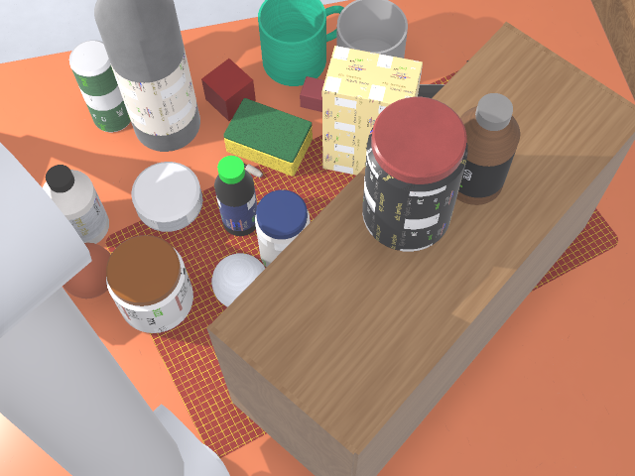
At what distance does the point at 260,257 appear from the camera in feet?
3.77

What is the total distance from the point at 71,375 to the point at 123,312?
1.527 ft

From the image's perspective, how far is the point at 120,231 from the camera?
1.17 m

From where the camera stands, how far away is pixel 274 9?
4.036ft

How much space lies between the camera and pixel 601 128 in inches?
36.56

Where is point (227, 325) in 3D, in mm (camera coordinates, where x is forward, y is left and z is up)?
(844, 81, -79)

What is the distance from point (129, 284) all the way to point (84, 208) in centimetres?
11.9

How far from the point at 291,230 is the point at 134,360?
0.25 m

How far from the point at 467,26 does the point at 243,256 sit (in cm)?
48.1

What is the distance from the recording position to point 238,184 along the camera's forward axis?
1063 mm

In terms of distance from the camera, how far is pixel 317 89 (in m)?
1.22

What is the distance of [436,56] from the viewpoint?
4.188 feet

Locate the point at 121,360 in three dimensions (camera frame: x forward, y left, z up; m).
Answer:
(1.095, 0.230, -0.144)

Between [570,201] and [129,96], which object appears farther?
[129,96]

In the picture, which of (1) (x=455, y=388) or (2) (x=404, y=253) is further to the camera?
(1) (x=455, y=388)

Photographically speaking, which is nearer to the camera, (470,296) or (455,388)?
(470,296)

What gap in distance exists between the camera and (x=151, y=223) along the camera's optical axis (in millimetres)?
1149
